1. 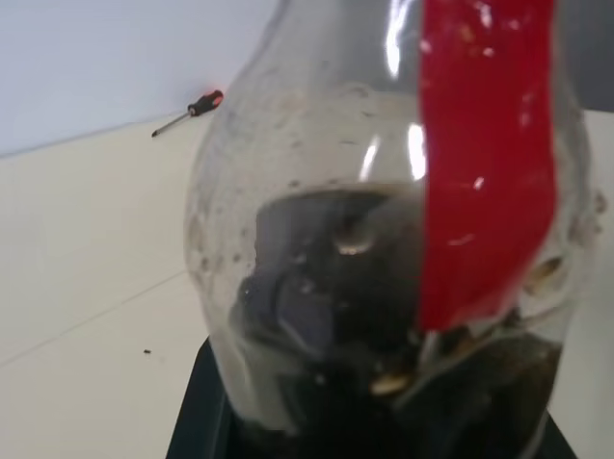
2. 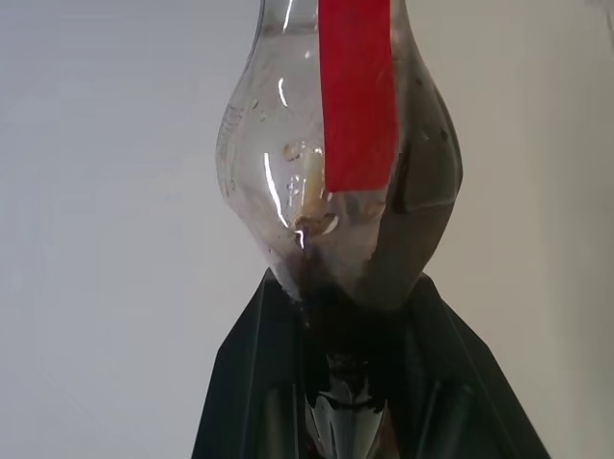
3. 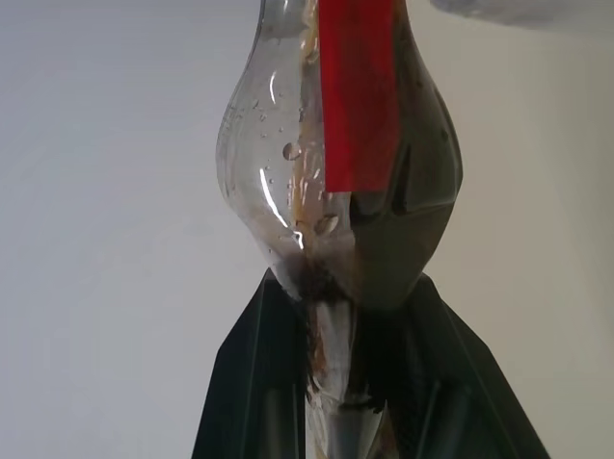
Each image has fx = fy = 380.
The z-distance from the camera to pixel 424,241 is 7 centimeters.
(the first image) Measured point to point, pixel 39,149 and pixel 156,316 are 43 centimeters apart.
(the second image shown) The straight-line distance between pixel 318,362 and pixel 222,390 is 2 centimeters.
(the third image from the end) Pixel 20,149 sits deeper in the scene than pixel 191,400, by 43 centimeters.
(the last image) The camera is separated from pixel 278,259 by 7 centimeters.
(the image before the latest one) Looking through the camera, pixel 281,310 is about 7 centimeters away.
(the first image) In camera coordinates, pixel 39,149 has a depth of 50 centimeters.
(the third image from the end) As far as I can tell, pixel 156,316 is 22 centimeters from the camera.
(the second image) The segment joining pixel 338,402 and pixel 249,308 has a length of 3 centimeters.
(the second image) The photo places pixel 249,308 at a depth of 7 centimeters.
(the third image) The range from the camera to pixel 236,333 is 7 centimeters.
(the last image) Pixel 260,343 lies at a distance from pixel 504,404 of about 4 centimeters.
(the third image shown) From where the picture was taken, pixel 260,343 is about 6 centimeters away.
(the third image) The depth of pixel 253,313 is 7 centimeters.
